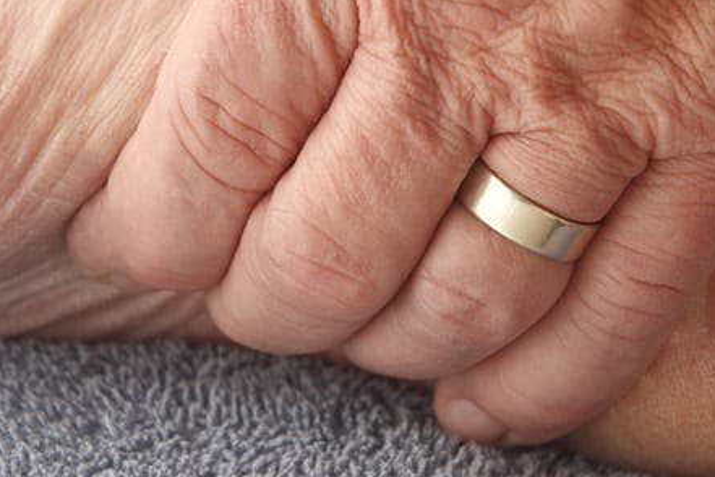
Find the distance between the gold wedding ring and the camera. No need to be exact.

Around 39 centimetres.

Find the distance between the spot at pixel [52, 172] and the camera. No need to be exact.

Around 42 centimetres.

Find the distance between the spot at pixel [599, 292] and the camera. No need to be exact.

Around 40 centimetres.

Find the distance between the spot at pixel [628, 67] and the camera. No need to be exact.

Around 39 centimetres.

Find the distance between the spot at pixel [597, 116] and the camera. No need to be exact.

Around 39 centimetres.

